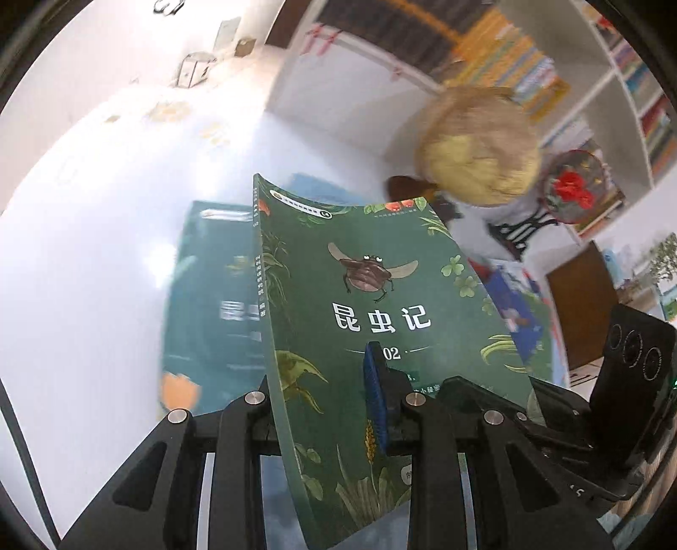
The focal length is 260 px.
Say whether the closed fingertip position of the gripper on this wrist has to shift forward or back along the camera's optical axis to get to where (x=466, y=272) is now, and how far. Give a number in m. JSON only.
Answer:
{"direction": "forward", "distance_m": 0.028}

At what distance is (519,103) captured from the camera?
0.212 m

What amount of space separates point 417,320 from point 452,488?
11.3 centimetres

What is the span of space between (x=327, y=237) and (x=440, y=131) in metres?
0.220

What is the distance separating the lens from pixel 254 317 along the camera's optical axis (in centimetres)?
20.3

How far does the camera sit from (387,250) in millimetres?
184

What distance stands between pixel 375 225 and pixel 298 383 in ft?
0.473

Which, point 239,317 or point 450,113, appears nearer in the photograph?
point 239,317

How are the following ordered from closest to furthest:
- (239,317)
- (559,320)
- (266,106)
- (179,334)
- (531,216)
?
(179,334) → (239,317) → (266,106) → (531,216) → (559,320)

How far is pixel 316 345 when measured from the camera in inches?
4.53

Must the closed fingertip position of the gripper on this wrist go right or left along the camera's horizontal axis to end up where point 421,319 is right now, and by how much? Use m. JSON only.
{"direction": "right", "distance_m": 0.051}

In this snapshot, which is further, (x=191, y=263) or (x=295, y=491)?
(x=191, y=263)

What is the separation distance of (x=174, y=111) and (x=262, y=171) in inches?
8.40

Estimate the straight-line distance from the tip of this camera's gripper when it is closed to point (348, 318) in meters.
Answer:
0.019

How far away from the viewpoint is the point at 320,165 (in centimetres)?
36.5

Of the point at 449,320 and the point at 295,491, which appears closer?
the point at 295,491

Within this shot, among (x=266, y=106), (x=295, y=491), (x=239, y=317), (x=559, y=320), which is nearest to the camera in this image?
(x=295, y=491)

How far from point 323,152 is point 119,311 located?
1.193ft

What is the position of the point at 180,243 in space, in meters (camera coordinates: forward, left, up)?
(0.210, 0.145, 0.037)

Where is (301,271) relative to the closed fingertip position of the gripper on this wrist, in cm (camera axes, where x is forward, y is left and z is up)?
(0.8, 1.8, 4.1)

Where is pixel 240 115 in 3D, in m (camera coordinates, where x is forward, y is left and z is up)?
(0.350, 0.159, 0.280)

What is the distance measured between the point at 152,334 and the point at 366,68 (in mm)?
452

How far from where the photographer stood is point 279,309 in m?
0.108

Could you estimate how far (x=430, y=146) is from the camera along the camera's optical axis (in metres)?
0.281

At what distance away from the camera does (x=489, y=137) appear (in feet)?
0.756

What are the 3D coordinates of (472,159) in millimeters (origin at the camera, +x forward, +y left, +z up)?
(256, -164, 148)

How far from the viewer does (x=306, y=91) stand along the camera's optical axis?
35.2 cm
